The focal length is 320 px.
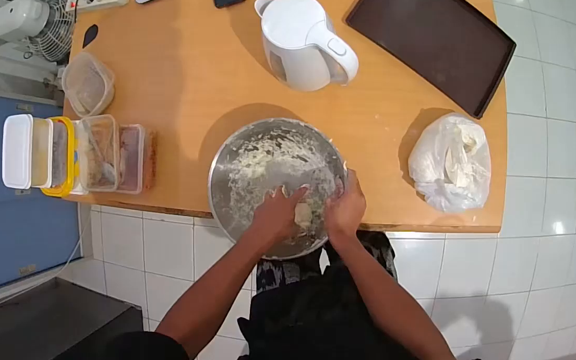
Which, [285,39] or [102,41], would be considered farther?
[102,41]

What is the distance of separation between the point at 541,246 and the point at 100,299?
2473 millimetres

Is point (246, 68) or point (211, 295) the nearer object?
point (211, 295)

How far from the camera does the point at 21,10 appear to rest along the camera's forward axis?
2.607 feet

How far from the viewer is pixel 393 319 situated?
40.1 centimetres

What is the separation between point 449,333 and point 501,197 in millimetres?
1090

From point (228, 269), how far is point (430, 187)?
425mm

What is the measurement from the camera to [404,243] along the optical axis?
1383 millimetres

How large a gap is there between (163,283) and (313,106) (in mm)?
1385

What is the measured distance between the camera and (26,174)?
0.48m

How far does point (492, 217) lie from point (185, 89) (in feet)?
2.59

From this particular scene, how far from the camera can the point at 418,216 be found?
2.151ft

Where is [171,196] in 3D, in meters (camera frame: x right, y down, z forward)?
(-0.275, 0.041, 0.728)

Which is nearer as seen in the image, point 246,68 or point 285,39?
point 285,39

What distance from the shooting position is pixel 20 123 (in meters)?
0.47

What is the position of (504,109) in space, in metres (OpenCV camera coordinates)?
(0.503, -0.153, 0.604)

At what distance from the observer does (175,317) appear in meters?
0.42

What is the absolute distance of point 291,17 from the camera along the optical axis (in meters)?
0.47

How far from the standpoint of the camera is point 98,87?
68.3 cm

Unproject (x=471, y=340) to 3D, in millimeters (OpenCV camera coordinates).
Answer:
(986, 838, 1334)

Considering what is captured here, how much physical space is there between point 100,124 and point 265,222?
445 mm
